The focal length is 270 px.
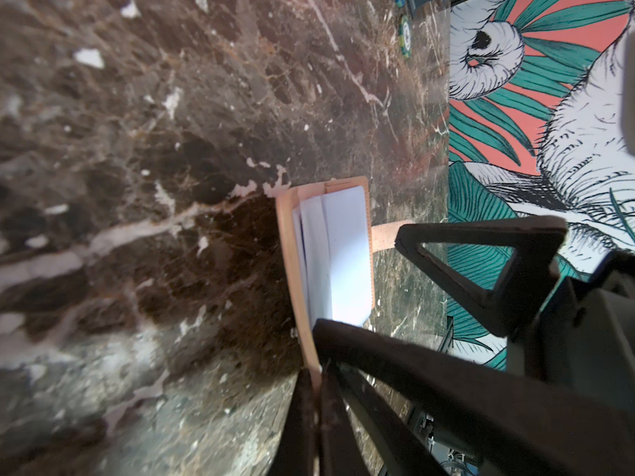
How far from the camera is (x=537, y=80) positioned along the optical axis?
0.557m

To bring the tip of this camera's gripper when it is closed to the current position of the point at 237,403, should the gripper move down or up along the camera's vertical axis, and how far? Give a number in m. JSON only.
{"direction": "down", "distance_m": 0.019}

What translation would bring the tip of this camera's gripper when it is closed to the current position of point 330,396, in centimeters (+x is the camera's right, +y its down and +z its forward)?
(0.5, -0.5, -1.7)

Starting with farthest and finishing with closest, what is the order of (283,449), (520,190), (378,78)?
(520,190)
(378,78)
(283,449)

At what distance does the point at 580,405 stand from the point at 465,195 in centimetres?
67.3

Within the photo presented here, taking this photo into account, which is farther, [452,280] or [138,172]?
[452,280]

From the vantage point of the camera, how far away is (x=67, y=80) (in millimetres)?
68

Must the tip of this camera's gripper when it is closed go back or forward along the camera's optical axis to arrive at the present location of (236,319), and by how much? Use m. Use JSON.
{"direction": "forward", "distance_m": 0.020}

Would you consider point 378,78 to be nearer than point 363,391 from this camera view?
No

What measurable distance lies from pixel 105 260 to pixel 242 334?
0.197 ft

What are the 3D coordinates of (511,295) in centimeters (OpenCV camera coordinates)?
(10.4, 2.9, 14.5)

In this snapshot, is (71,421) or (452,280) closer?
(71,421)

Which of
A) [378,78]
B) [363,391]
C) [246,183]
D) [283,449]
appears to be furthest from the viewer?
[378,78]

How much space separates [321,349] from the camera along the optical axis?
0.098m

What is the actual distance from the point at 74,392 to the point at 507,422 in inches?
4.15

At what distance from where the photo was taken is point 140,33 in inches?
3.20

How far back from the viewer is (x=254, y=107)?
121 millimetres

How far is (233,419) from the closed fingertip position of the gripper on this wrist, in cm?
4.7

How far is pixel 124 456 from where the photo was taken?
0.083 metres

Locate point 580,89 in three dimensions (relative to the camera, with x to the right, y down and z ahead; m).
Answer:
(0.517, -0.273, 0.522)

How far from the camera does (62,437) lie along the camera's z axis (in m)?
0.071

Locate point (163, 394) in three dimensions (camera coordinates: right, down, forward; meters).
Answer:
(-0.052, 0.050, 0.092)

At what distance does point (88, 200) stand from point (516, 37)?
0.807 meters

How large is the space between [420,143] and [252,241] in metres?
0.329

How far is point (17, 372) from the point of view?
6.3cm

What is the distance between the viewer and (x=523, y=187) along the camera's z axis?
1.903 ft

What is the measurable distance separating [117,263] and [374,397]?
91mm
